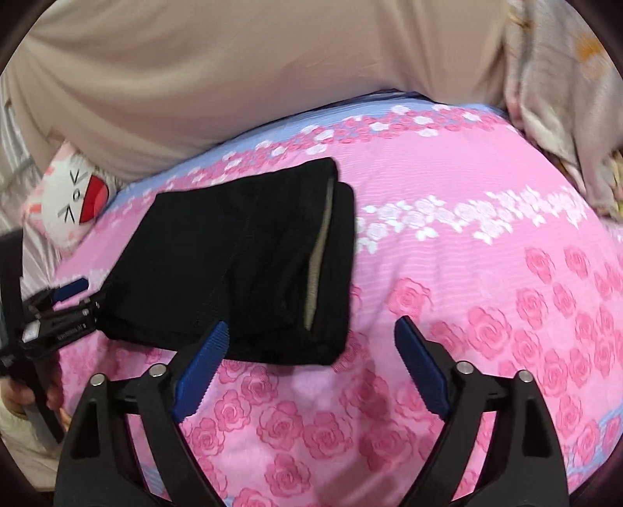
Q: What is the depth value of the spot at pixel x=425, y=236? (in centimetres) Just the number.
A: 20.4
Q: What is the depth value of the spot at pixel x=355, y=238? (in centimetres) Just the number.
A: 22.6
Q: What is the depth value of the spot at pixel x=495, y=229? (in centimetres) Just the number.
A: 18.8
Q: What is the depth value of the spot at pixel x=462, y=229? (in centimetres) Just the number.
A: 19.9
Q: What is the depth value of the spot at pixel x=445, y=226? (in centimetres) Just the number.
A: 20.5
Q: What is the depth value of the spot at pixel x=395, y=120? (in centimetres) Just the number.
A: 38.3
